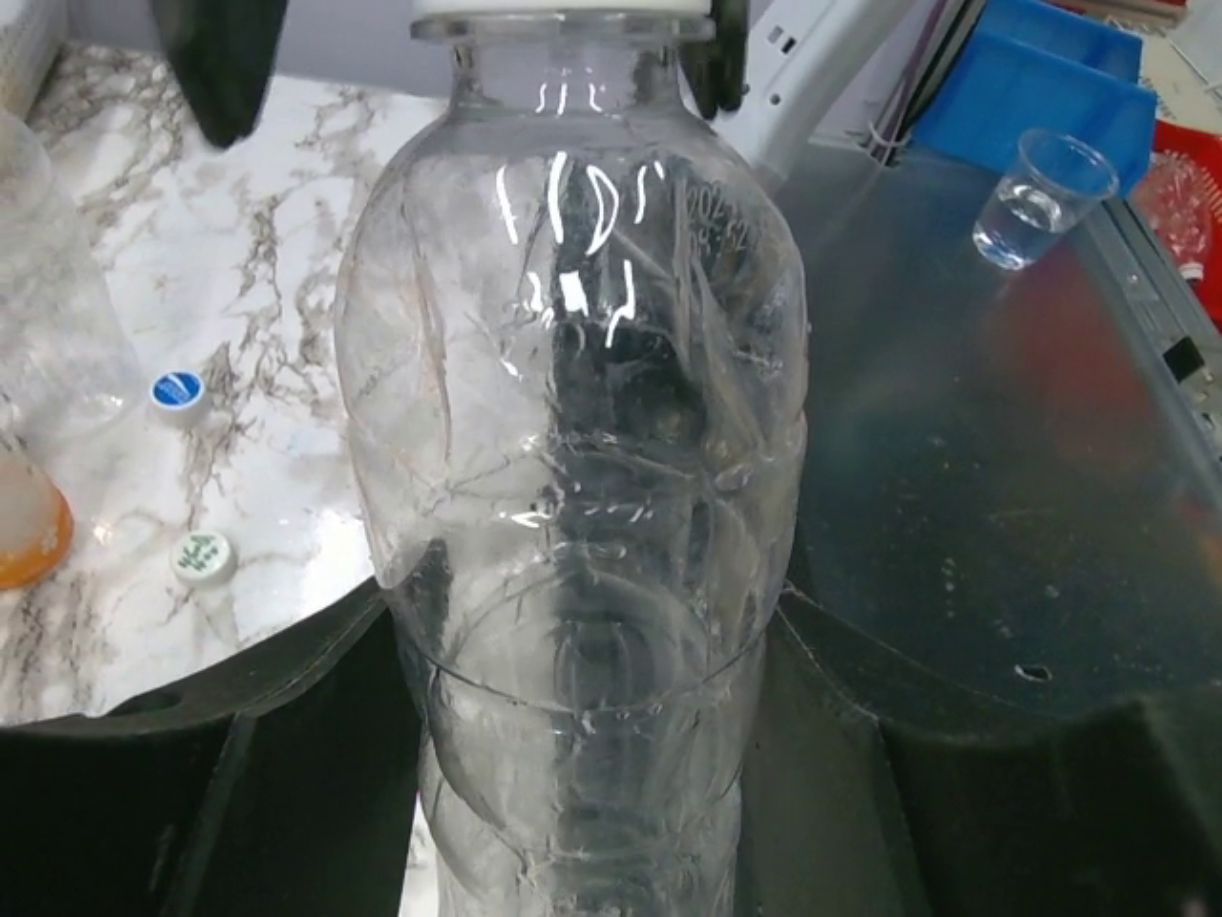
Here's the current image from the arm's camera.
[INFO] pixel of the loose blue cap: (x=176, y=390)
[INFO] the white cap near (x=201, y=556) width: 1.3 inches.
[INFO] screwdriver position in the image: Not in this picture.
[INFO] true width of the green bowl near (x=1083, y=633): Not in frame.
